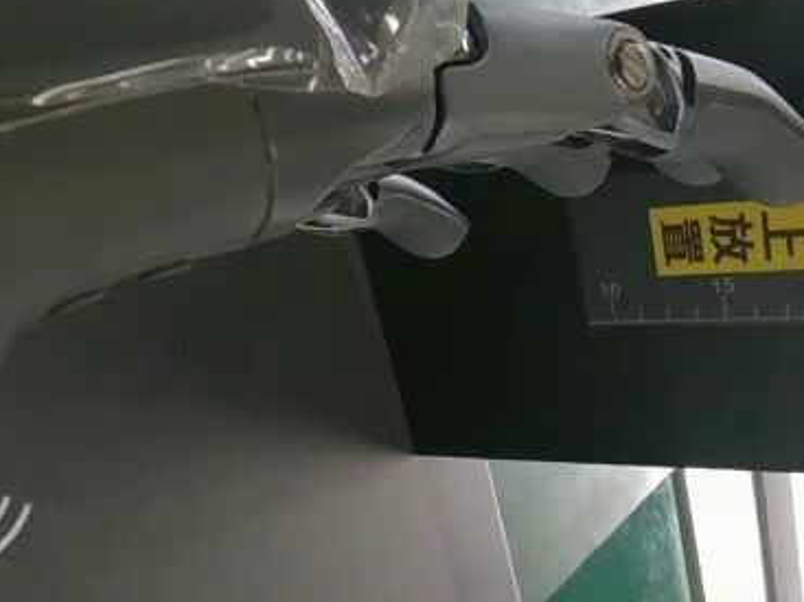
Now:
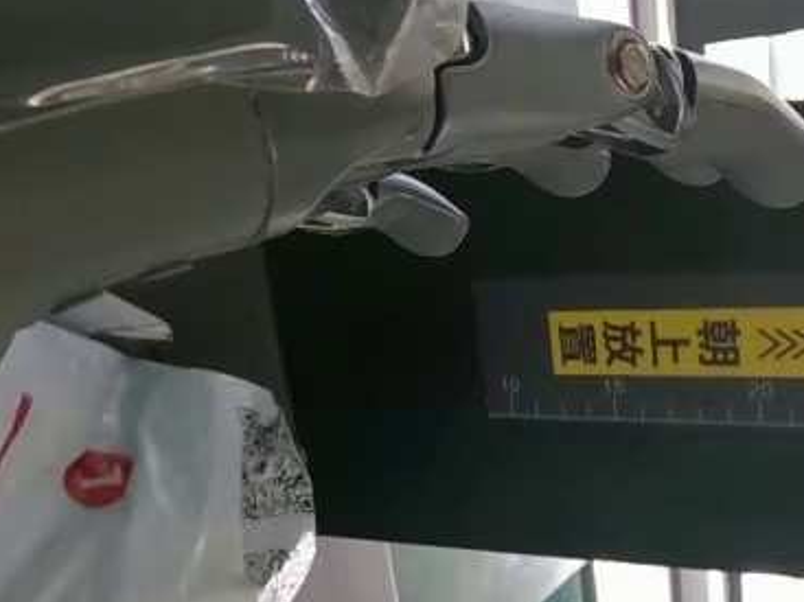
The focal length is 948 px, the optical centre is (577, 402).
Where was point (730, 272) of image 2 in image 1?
out of view
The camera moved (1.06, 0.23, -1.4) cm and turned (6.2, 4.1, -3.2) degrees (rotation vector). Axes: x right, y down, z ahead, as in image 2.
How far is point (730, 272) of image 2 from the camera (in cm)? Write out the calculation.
Same point in image 1: out of view, so can't triangulate
Depth by eye ~ 24.1 cm
